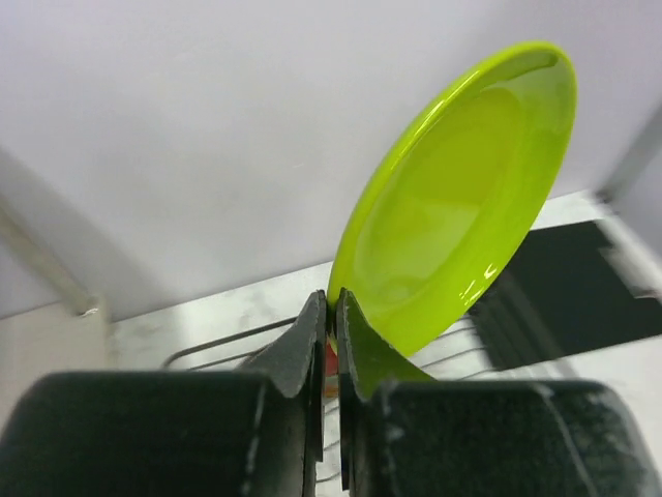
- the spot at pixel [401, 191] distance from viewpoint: 17.2 centimetres
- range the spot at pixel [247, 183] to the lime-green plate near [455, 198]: 32.2 centimetres
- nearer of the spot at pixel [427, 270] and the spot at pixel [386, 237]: the spot at pixel [386, 237]
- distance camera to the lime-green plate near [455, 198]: 19.8 centimetres
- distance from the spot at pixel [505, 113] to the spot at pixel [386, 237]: 7.5 centimetres
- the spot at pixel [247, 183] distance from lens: 47.1 centimetres
